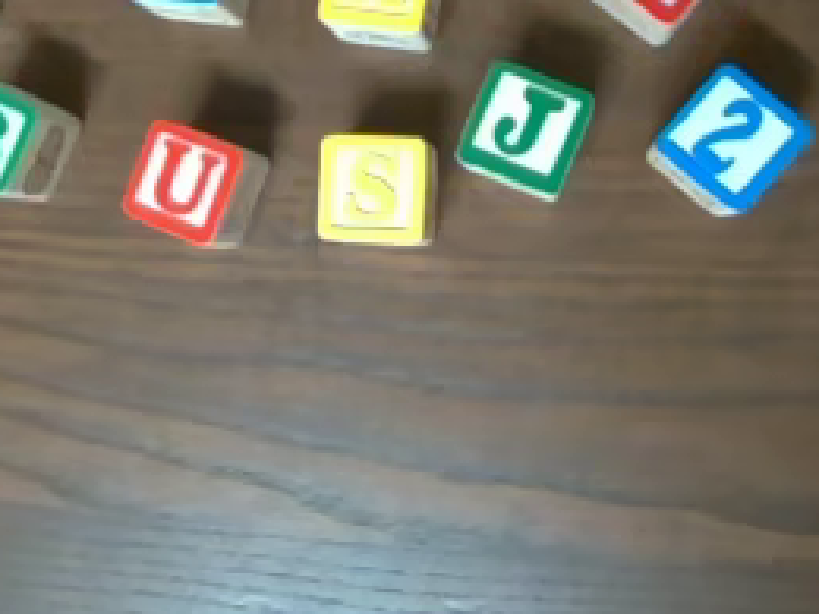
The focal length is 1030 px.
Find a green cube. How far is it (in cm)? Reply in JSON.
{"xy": [527, 118], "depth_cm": 27.9}
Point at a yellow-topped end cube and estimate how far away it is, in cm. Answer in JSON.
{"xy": [376, 212], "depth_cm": 28.7}
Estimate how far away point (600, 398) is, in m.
0.303
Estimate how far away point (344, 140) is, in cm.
29.0
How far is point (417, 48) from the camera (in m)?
0.309
